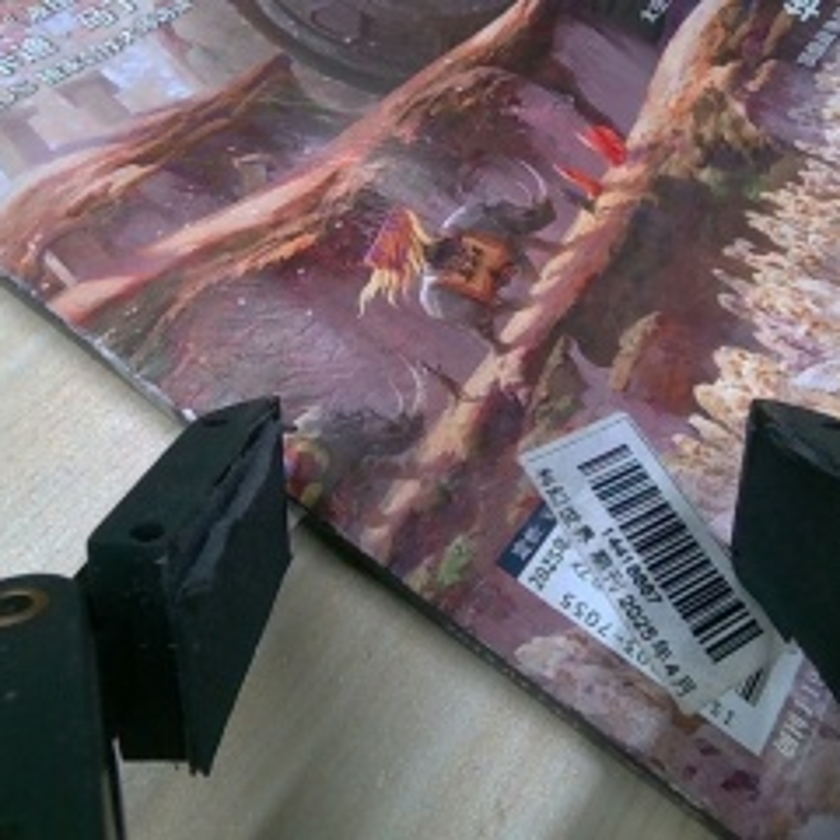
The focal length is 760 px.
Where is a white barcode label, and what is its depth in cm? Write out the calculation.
Position in the image: (645, 544)
Opposite edges: (575, 435), (730, 684)
Apparent size = sqrt((730 - 575)^2 + (684 - 435)^2) = 293 px
Physical size ≈ 4.1 cm
Distance = focal length * physical size / apparent size = 760 * 4.1 / 293 = 10.6 cm
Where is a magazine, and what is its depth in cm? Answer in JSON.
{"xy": [530, 225], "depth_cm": 13.9}
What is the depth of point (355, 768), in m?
0.093
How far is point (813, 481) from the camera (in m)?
0.080
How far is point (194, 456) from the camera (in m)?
0.079
